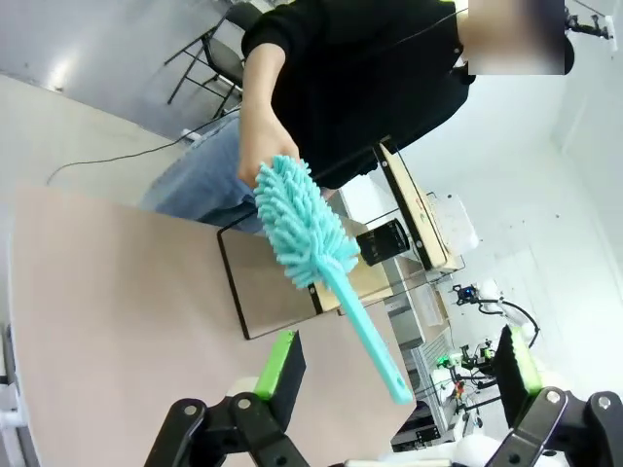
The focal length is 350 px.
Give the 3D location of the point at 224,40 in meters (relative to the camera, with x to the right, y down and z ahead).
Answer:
(-0.768, -1.733, 2.683)

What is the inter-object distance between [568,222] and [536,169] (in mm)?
660

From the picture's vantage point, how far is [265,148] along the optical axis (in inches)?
17.09

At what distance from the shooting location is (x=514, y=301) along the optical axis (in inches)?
127.73

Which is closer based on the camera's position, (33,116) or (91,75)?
(33,116)

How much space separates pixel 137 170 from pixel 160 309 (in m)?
1.456

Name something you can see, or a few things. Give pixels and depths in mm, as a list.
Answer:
- teal chenille duster (301,229): 346 mm
- desk (108,293): 397 mm

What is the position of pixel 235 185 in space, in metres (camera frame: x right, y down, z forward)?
(-0.187, -0.130, 0.836)

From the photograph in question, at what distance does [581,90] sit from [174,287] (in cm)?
317.6

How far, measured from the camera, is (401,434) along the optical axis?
6.645 ft

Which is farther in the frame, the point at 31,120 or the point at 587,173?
the point at 587,173

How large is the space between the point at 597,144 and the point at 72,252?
3472 mm

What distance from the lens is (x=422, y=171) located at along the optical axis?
3427 mm

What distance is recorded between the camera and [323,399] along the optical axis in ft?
2.336

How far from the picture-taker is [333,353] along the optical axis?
829 mm

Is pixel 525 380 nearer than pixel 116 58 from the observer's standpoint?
Yes

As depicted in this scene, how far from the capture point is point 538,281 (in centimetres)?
311.7

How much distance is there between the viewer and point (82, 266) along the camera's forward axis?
0.377 metres
